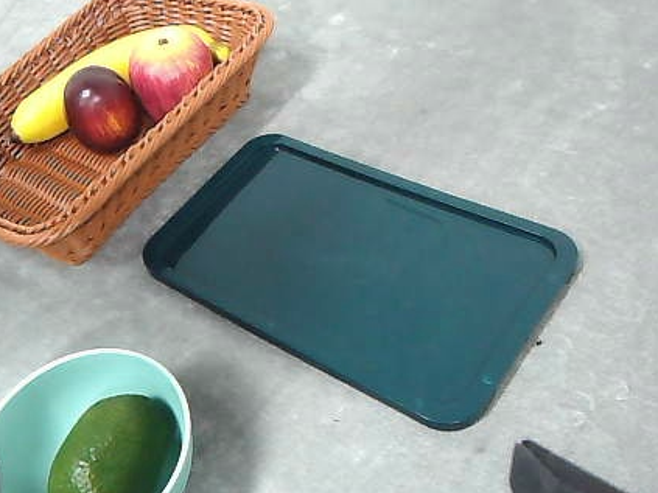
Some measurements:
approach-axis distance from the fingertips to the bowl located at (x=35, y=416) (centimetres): 25.0
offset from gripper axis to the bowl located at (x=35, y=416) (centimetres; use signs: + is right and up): -12.7, -14.0
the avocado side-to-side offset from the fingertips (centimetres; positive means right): -7.3
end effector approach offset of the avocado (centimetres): 20.5
